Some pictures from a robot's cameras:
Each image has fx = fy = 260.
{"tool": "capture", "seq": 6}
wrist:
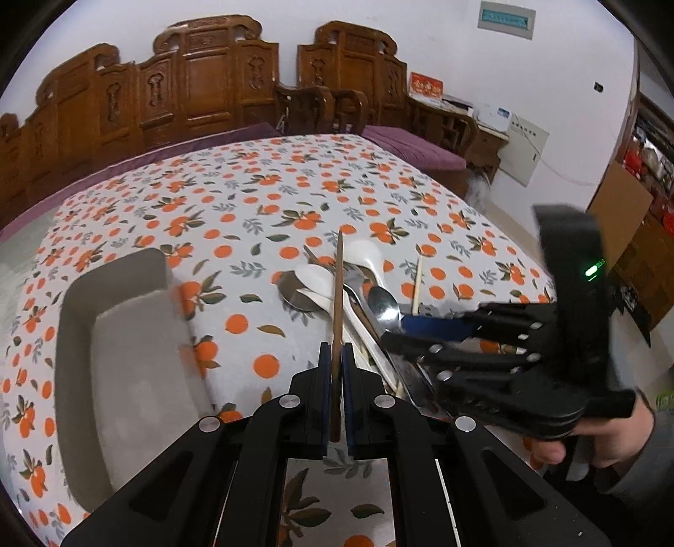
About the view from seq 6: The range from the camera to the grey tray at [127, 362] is 166 mm.
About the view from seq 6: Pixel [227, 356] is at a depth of 194 mm.
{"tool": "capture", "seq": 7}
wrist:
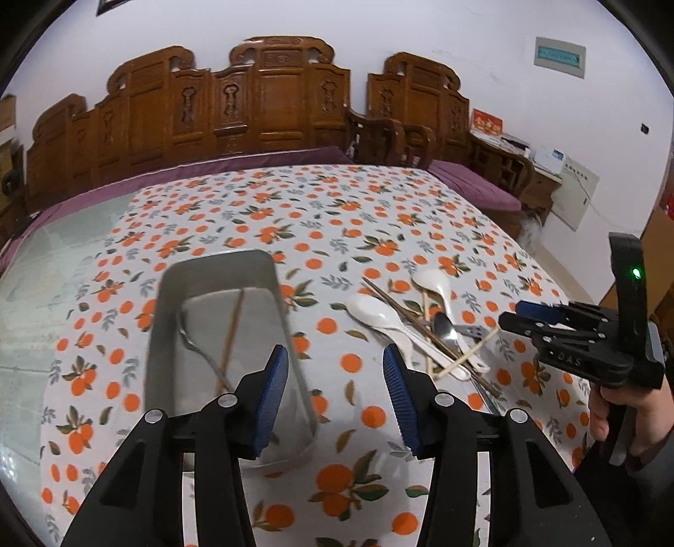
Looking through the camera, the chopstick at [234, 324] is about 254 mm away.
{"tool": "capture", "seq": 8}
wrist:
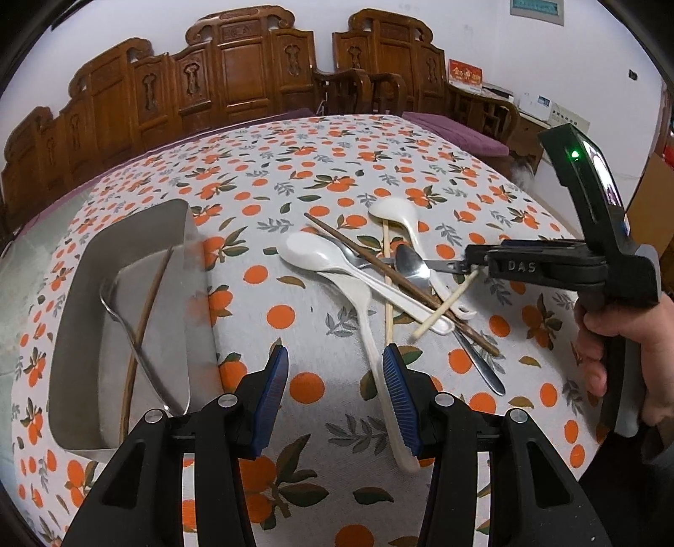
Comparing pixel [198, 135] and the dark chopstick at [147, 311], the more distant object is pixel [198, 135].
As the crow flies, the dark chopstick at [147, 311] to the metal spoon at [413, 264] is 229 mm.
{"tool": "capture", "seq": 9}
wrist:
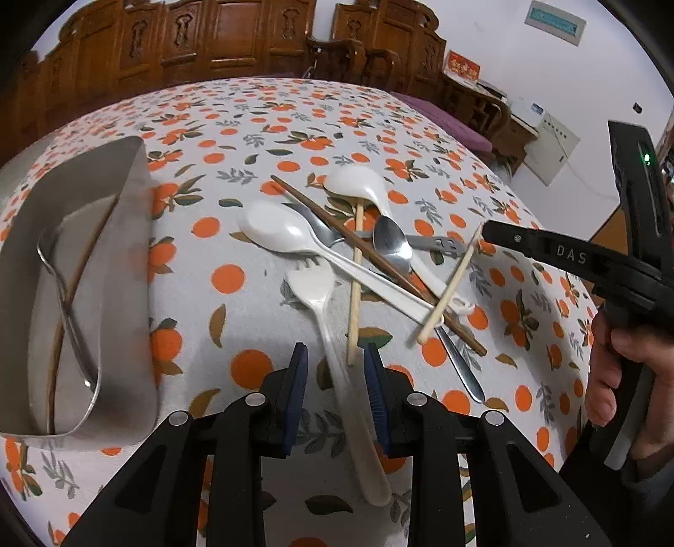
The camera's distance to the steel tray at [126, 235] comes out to 98 mm.
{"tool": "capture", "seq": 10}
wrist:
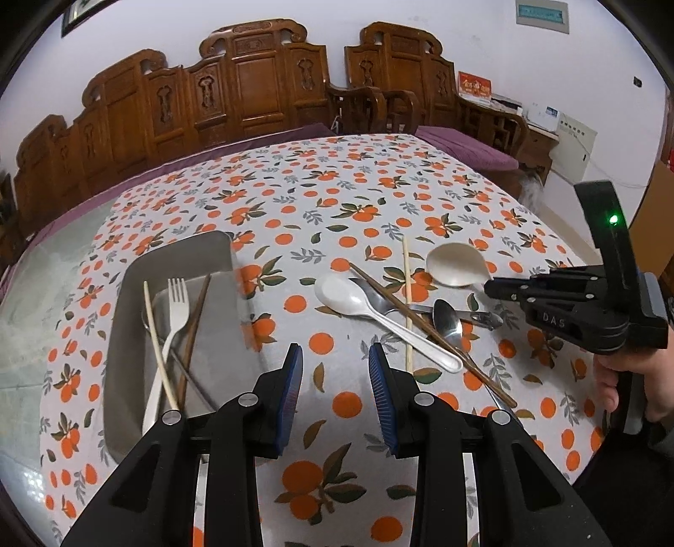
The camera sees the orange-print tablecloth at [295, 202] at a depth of 369 mm.
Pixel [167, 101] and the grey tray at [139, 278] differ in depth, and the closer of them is the grey tray at [139, 278].
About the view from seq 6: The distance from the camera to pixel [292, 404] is 76 mm.
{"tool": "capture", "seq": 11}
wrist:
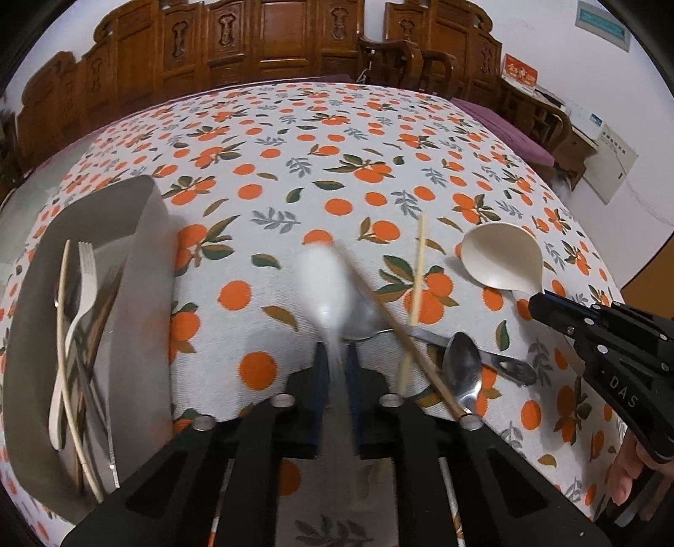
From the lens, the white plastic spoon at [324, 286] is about 159 mm away.
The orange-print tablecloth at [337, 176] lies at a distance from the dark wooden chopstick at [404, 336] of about 158 mm.
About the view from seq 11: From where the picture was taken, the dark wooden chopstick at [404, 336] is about 141 mm away.
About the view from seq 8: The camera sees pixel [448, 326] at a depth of 179 mm.
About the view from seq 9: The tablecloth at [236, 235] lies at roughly 166 mm from the camera.
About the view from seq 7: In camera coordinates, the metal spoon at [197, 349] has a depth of 226 mm.
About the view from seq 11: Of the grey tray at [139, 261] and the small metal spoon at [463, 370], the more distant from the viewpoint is the small metal spoon.
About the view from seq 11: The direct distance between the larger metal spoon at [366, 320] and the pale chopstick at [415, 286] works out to 42 mm.
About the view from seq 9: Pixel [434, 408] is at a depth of 73 mm.
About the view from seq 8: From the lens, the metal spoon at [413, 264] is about 205 mm away.
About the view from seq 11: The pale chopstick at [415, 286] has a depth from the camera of 163 mm.
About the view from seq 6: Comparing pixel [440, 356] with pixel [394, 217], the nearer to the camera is pixel [440, 356].
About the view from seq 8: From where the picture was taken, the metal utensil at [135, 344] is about 157 mm away.
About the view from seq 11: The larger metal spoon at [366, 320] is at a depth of 148 mm.
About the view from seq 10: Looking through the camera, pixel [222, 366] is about 195 mm away.
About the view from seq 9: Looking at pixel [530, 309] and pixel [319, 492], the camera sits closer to pixel [319, 492].
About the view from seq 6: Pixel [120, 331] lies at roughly 183 mm from the camera.
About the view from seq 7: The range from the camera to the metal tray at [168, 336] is 210 mm.
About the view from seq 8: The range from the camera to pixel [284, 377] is 112 mm.
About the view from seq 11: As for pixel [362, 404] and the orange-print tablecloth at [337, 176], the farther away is the orange-print tablecloth at [337, 176].
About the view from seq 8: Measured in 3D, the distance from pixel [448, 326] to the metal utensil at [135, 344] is 246 mm.
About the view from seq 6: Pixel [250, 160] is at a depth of 464 mm.
